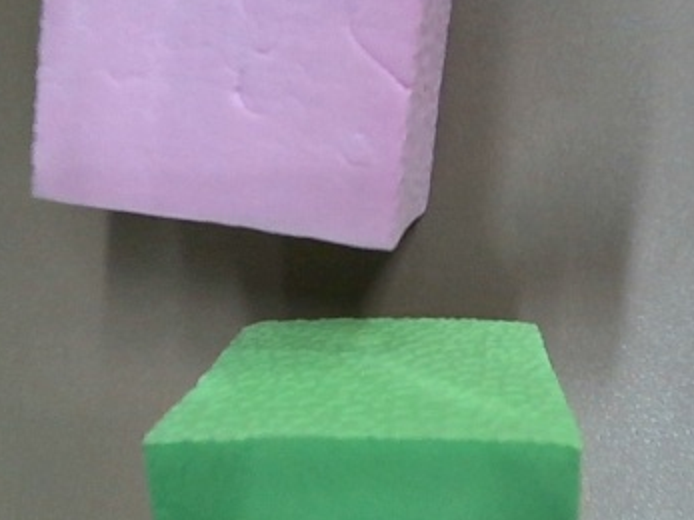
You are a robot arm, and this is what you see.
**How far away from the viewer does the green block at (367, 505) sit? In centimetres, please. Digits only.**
10.6

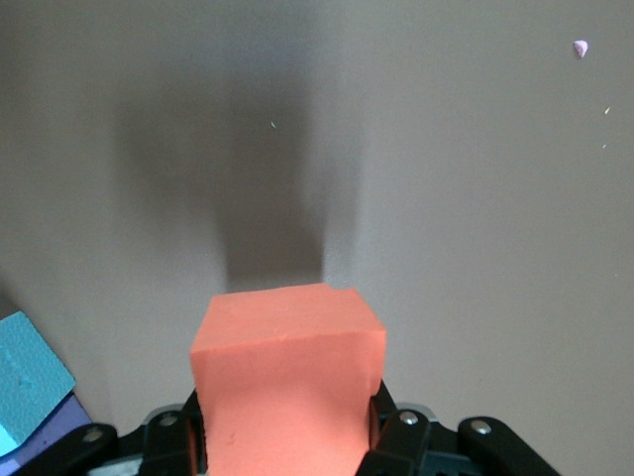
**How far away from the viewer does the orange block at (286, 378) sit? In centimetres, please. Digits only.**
12.2

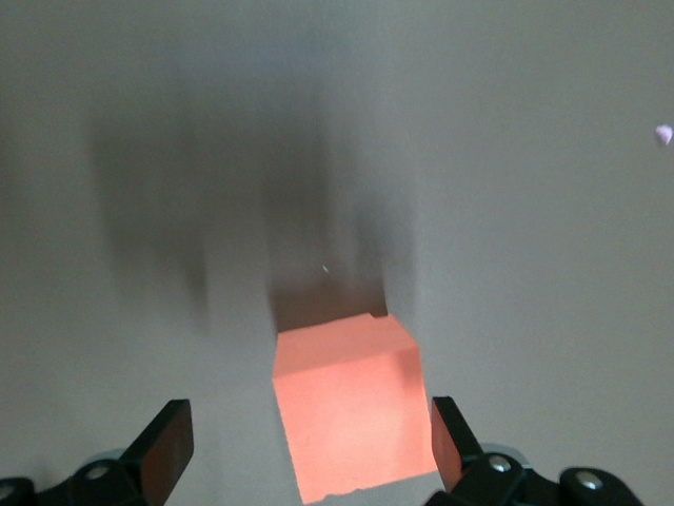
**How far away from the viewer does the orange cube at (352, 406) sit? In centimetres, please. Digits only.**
17.5

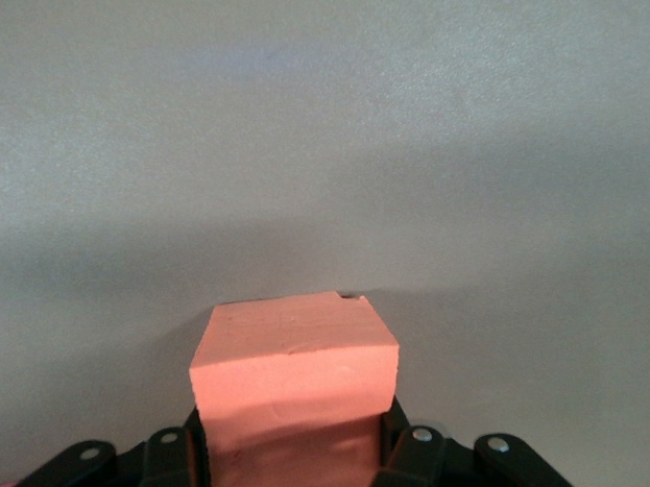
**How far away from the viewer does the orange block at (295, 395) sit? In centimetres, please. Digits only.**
11.9

